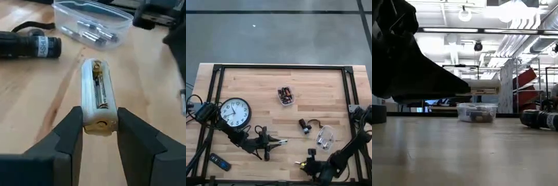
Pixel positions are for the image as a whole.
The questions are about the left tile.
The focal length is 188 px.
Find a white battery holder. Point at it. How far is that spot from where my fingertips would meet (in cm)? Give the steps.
Where the fingertips would meet: at (98, 116), depth: about 11.0 cm
White battery holder: at (97, 96), depth: about 10.5 cm
Forward = object depth - fingertip depth = 10.5 - 11.0 = -0.5 cm
Right of the fingertips: about 0.0 cm
Down from the fingertips: about -1.2 cm
Total distance = sqrt(forward^2 + right^2 + down^2) = sqrt((-0.5)^2 + 0.0^2 + (-1.2)^2) = 1.3 cm
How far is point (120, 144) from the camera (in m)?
0.092
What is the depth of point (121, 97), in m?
0.228
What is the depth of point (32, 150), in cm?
6.0
